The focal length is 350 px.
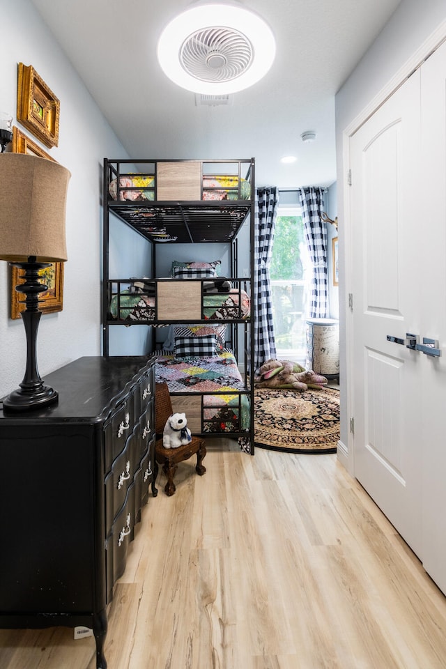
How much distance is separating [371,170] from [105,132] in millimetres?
2004

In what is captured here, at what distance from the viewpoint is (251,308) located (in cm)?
248

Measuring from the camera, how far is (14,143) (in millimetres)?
1449

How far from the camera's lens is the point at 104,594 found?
1101 millimetres

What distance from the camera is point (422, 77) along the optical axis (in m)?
1.47

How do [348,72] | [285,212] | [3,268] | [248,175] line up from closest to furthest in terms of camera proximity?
[3,268], [348,72], [248,175], [285,212]

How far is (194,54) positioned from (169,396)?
2010 mm

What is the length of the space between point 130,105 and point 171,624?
302 cm

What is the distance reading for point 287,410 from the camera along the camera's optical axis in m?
3.52

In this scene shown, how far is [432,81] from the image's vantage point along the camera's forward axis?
55.3 inches

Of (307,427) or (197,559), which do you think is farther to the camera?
(307,427)

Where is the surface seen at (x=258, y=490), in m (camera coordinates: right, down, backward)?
(0.22, 0.95, -2.13)

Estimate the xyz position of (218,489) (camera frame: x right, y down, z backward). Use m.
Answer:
(-0.03, 0.96, -2.15)

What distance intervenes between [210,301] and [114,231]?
1.09 m

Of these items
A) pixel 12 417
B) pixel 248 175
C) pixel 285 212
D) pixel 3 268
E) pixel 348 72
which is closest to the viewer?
pixel 12 417

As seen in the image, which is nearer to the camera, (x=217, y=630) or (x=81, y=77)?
(x=217, y=630)

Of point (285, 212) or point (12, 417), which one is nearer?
point (12, 417)

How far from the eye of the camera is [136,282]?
101 inches

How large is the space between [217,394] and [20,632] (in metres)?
1.64

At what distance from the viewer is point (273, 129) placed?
115 inches

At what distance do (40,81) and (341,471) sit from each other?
2784 millimetres

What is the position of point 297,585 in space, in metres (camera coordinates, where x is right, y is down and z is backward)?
(0.30, 1.02, -1.42)

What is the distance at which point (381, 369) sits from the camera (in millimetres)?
1894
